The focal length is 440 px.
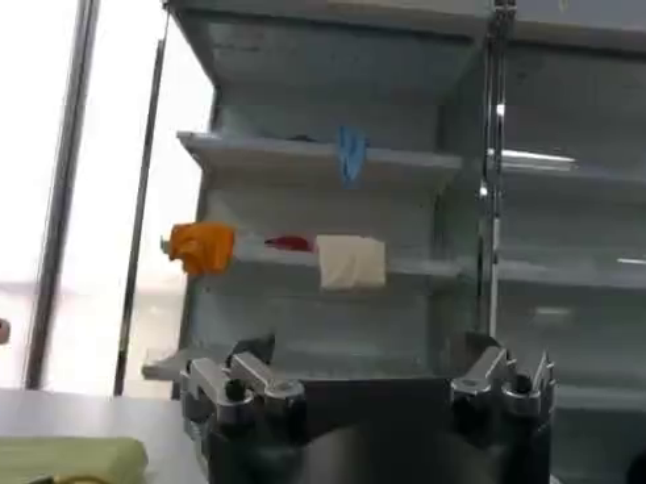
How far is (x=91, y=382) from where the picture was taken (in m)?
1.864

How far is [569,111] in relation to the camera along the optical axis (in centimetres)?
158.5

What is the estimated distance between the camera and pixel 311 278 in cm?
163.2

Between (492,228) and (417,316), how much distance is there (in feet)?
1.816

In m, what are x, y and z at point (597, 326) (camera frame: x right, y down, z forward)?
(1.024, 0.315, 1.540)

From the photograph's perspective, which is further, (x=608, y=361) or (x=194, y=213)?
(x=194, y=213)

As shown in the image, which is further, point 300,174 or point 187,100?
point 187,100

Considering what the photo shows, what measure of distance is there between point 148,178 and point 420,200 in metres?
0.963

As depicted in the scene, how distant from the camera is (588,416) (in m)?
1.354

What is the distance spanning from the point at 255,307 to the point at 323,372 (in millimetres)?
420

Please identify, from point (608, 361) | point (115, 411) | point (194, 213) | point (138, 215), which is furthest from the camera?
point (194, 213)

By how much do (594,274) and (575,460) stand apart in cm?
63.2

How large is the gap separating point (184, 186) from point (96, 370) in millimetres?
852

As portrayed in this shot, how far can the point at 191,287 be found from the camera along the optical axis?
1.648m

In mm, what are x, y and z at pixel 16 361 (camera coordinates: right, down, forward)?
(-1291, 503, 1910)

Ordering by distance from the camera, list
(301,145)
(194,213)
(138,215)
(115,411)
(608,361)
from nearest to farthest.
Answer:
(115,411)
(138,215)
(301,145)
(608,361)
(194,213)

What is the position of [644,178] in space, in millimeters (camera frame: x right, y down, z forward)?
(1038, -207, 1332)

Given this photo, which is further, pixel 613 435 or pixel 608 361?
pixel 608 361

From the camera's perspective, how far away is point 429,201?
1671mm

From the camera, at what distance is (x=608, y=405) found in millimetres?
1235

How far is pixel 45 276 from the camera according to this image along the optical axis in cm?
192.2

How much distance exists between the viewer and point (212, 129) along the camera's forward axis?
1768mm

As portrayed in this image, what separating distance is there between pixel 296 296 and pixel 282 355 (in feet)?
0.732
